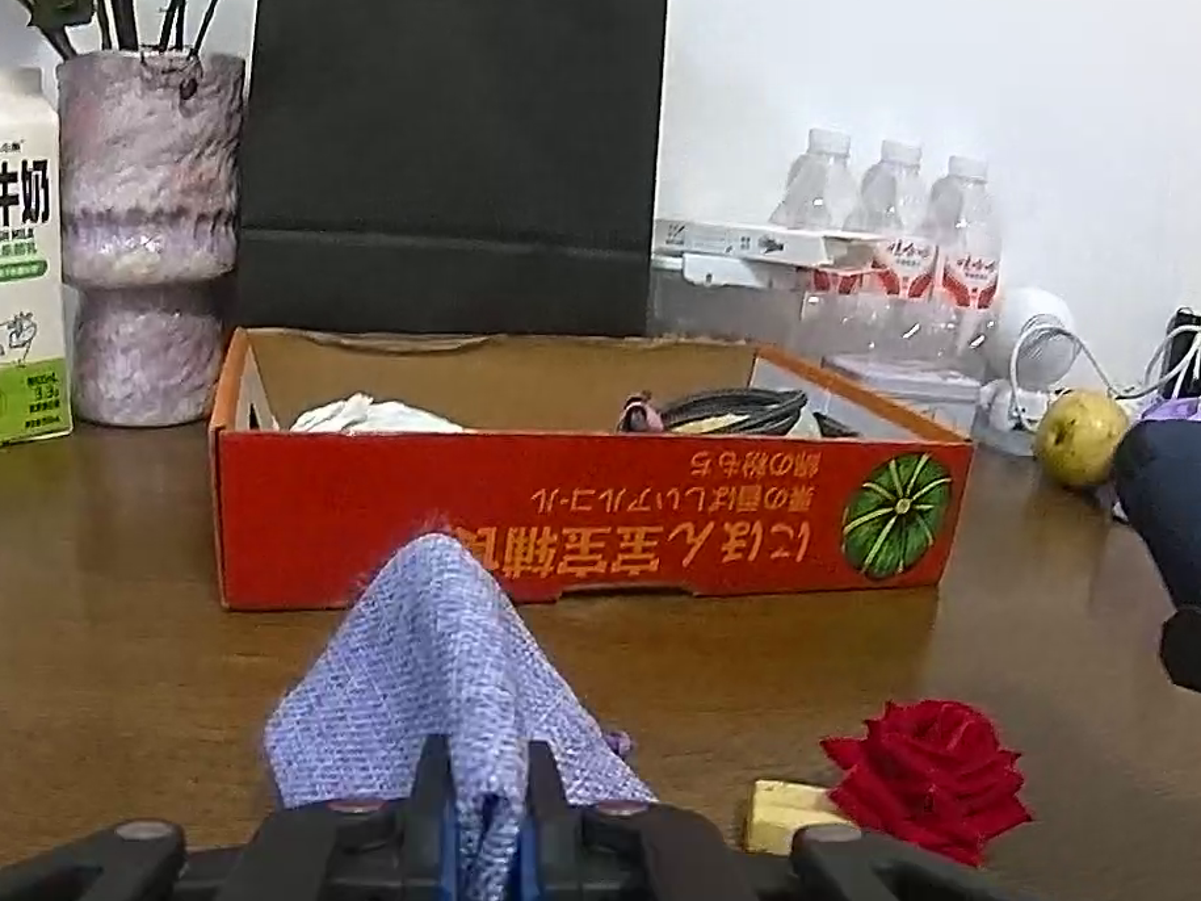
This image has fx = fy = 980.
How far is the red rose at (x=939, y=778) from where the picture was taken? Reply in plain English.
That's 8.9 inches.
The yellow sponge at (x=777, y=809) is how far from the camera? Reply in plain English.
It's roughly 9.6 inches from the lens.
